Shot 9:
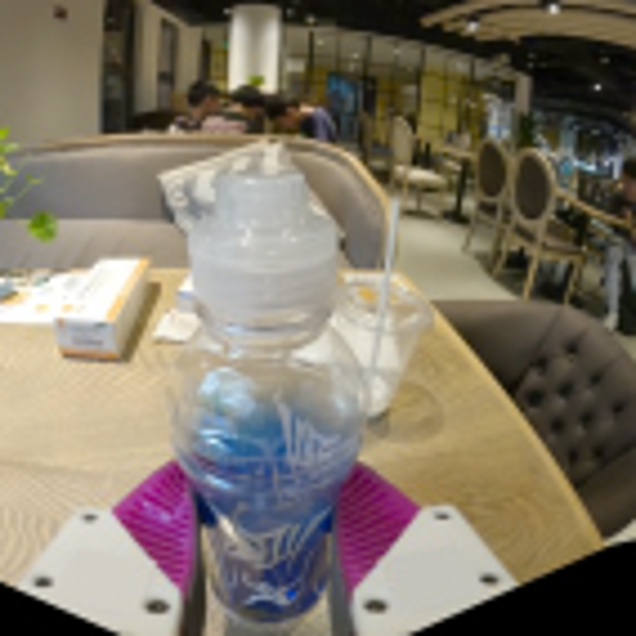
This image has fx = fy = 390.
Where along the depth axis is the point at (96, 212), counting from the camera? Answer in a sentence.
Looking through the camera, the point at (96, 212) is about 1.33 m away.
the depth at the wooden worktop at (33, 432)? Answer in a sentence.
In camera coordinates, the wooden worktop at (33, 432) has a depth of 0.27 m.
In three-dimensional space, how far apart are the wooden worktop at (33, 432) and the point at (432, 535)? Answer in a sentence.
The wooden worktop at (33, 432) and the point at (432, 535) are 0.34 m apart.
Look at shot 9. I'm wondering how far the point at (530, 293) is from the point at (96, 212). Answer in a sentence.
The distance separating the point at (96, 212) and the point at (530, 293) is roughly 2.58 m.
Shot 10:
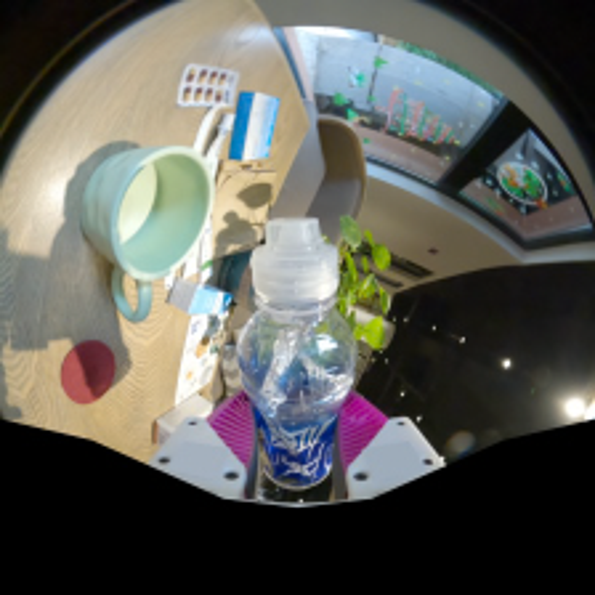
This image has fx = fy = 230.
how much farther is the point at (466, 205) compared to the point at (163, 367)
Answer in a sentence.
The camera's distance to the point at (466, 205) is greater than its distance to the point at (163, 367) by 0.98 m.
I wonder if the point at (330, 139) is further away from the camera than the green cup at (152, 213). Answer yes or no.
yes
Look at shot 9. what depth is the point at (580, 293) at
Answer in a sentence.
The z-distance from the camera to the point at (580, 293) is 2.98 m.
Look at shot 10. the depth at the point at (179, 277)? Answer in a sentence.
The camera is separated from the point at (179, 277) by 0.29 m.
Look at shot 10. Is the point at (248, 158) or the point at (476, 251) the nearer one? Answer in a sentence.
Between the point at (248, 158) and the point at (476, 251), the one closer to the camera is the point at (248, 158).
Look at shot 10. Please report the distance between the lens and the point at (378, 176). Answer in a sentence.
The distance from the camera to the point at (378, 176) is 1.47 m.
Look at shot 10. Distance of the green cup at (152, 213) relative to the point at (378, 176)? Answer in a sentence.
The point at (378, 176) and the green cup at (152, 213) sit about 1.67 m from each other.
